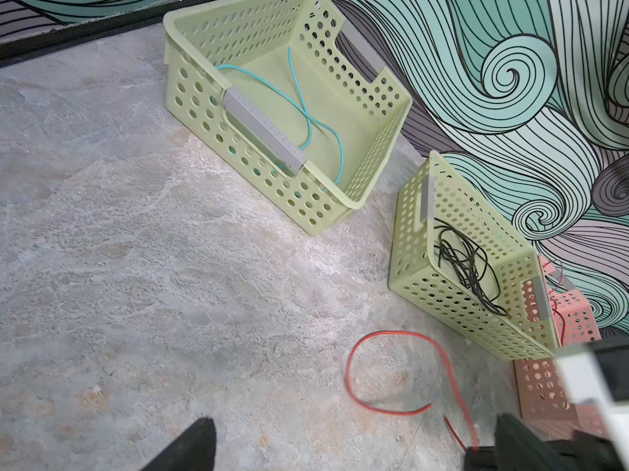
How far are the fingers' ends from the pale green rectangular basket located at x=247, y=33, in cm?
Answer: approx 40.2 cm
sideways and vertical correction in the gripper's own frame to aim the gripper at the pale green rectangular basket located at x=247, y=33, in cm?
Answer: 12.4 cm left and 16.0 cm up
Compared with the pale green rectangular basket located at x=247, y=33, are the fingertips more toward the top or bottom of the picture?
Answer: bottom
